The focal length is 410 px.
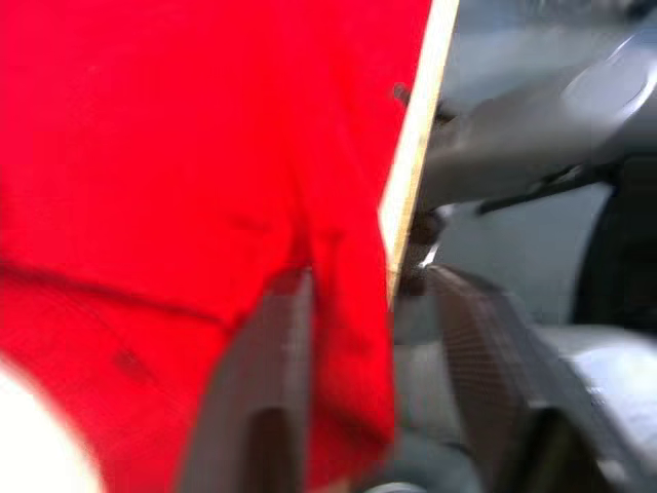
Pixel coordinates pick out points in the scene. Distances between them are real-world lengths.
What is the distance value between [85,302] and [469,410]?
82 millimetres

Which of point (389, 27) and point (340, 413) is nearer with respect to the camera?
point (340, 413)

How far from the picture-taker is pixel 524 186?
387 millimetres

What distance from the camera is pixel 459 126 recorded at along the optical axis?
1.408 feet

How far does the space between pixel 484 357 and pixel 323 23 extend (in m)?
0.114

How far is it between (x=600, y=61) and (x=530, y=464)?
0.359 m

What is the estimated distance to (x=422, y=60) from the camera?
141 millimetres

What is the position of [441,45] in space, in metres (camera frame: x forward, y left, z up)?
(0.152, -0.043, 0.076)

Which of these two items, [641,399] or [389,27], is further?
[641,399]

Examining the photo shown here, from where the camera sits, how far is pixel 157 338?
0.286 feet

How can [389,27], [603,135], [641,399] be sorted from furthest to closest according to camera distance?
1. [603,135]
2. [641,399]
3. [389,27]

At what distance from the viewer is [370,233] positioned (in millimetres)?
93

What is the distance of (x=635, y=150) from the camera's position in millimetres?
298

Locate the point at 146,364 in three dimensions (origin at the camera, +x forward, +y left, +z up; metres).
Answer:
(0.085, 0.039, -0.025)

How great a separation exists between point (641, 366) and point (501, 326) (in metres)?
0.234

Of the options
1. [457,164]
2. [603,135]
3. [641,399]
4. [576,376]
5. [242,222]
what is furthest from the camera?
[457,164]

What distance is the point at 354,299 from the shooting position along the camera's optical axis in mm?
88

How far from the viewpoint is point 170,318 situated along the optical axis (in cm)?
8.9

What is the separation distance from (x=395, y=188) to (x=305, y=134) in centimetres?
3.1

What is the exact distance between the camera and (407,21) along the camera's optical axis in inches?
5.65

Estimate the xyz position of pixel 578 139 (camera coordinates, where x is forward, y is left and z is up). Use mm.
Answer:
(326, -203, 87)

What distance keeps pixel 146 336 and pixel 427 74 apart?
122 mm
